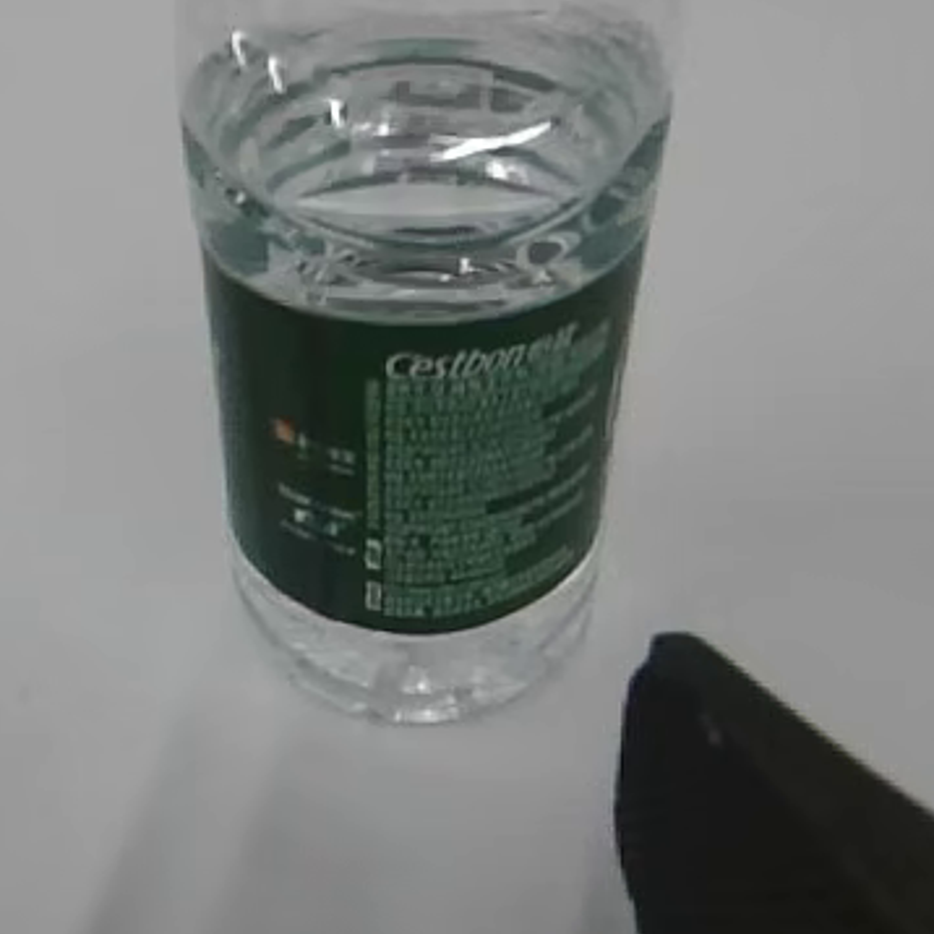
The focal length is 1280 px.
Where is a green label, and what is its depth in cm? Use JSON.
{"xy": [413, 465], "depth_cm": 16.1}
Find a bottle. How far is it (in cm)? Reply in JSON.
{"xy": [413, 160], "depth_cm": 14.4}
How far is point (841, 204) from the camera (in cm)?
30.4
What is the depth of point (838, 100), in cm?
34.1
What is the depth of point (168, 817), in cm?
19.2
